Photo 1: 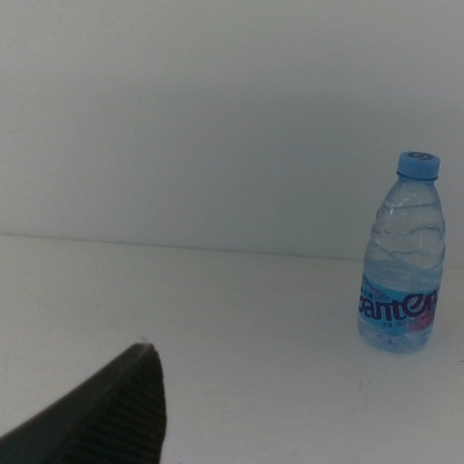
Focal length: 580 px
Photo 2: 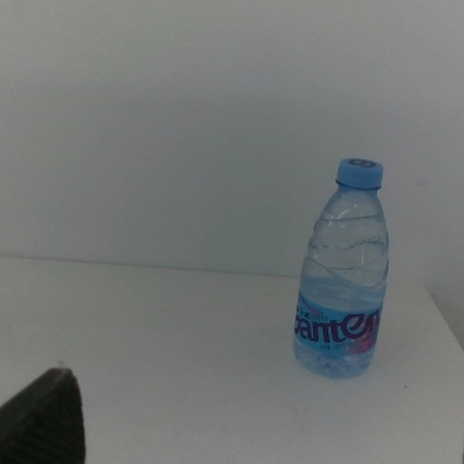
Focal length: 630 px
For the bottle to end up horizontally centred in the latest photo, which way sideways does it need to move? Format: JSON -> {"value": "left"}
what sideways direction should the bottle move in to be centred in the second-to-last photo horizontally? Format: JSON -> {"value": "left"}
